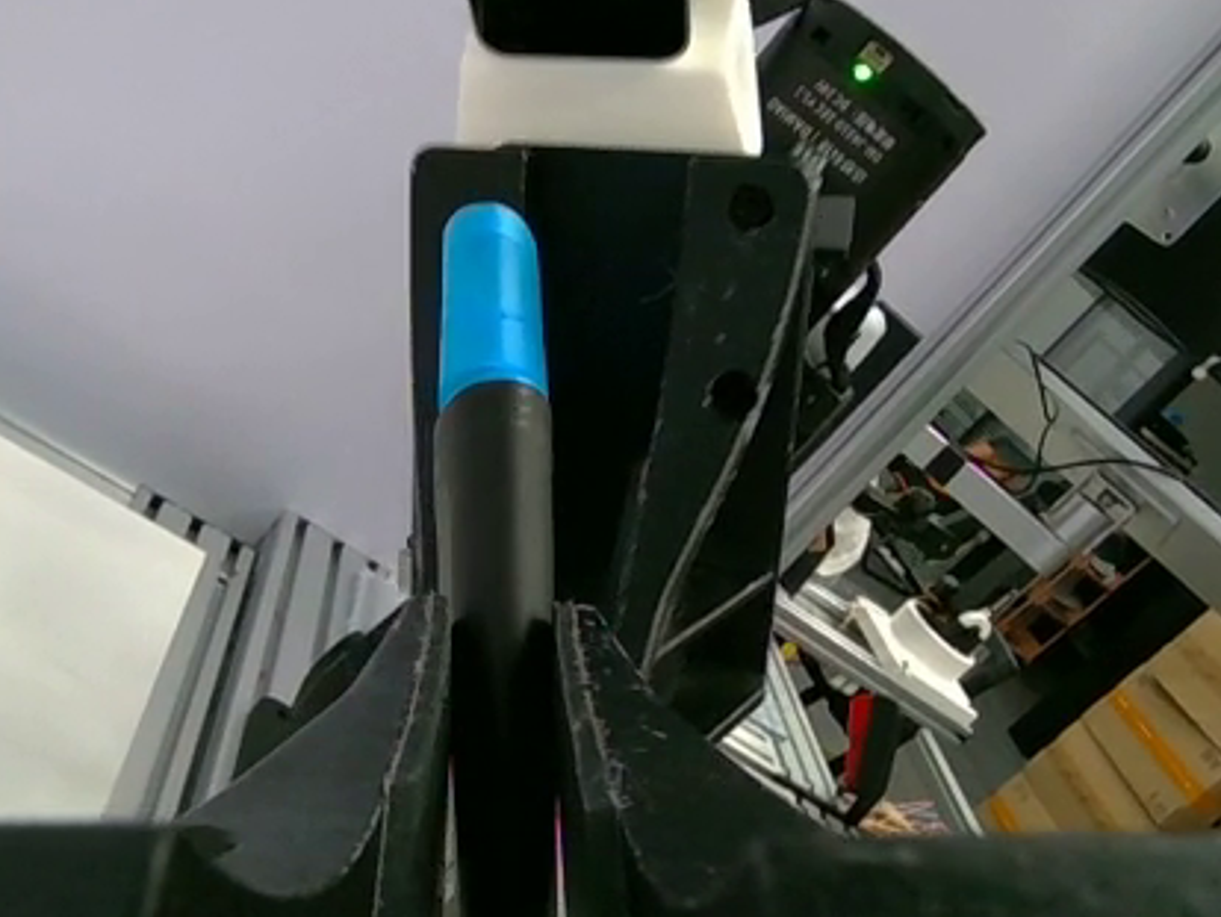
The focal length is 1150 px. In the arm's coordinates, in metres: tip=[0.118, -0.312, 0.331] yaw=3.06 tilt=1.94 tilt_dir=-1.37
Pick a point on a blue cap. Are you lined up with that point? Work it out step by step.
Blue cap: pixel (488, 257)
Spot straight below the gripper: (514, 637)
Error right in the picture ≈ -0.027 m
Error up in the picture ≈ 0.049 m
Picture right, in the arm's axes = (cos(yaw), sin(yaw)) = (cos(3.06), sin(3.06)) = (-0.997, 0.082)
Picture up, in the arm's axes = (-sin(yaw), cos(yaw)) = (-0.082, -0.997)
Move = error right × picture right + error up × picture up = -0.027 × (-0.997, 0.082) + 0.049 × (-0.082, -0.997) = (0.023, -0.051) m
Target = tip + move = (0.118, -0.312) + (0.023, -0.051) = (0.141, -0.363) m
Length of the move = √(0.023² + (-0.051)²) = 0.056 m
Lined up (within 0.02 m)? 0.056 ≥ 0.02, so no
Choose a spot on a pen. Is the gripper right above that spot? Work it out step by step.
Pen: pixel (496, 402)
Spot straight below the gripper: (514, 637)
Error right in the picture ≈ -0.017 m
Error up in the picture ≈ 0.023 m
Picture right, in the arm's axes = (cos(yaw), sin(yaw)) = (cos(3.06), sin(3.06)) = (-0.997, 0.082)
Picture up, in the arm's axes = (-sin(yaw), cos(yaw)) = (-0.082, -0.997)
Move = error right × picture right + error up × picture up = -0.017 × (-0.997, 0.082) + 0.023 × (-0.082, -0.997) = (0.015, -0.024) m
Target = tip + move = (0.118, -0.312) + (0.015, -0.024) = (0.133, -0.336) m
Length of the move = √(0.015² + (-0.024)²) = 0.028 m
Lined up (within 0.02 m)? 0.028 ≥ 0.02, so no
